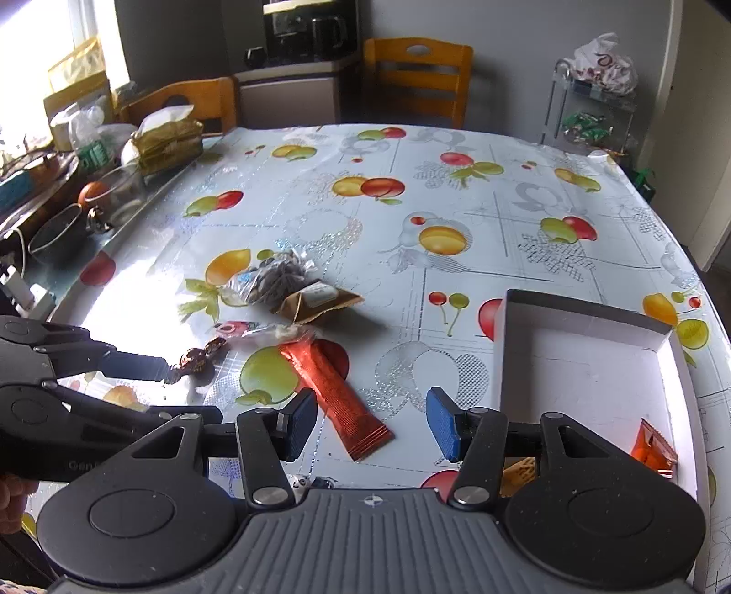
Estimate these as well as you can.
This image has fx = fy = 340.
Relative to the camera, the brown foil candy at (198, 357) sits at a depth of 27 centimetres.
The long orange foil bar at (336, 395) sits 24 centimetres from the camera.
The range from the camera to the tissue pack at (166, 142) is 51 centimetres.
Of the point at (442, 50) and the white open box at (589, 366), the one sitting further away is the point at (442, 50).
Of the brown paper packet at (320, 299) and the point at (441, 531), the shallower in depth is the point at (441, 531).
Taking depth into account, the brown paper packet at (320, 299) and the tissue pack at (166, 142) are 52 centimetres apart.
The distance between the lens and the point at (331, 270) is 35 centimetres.
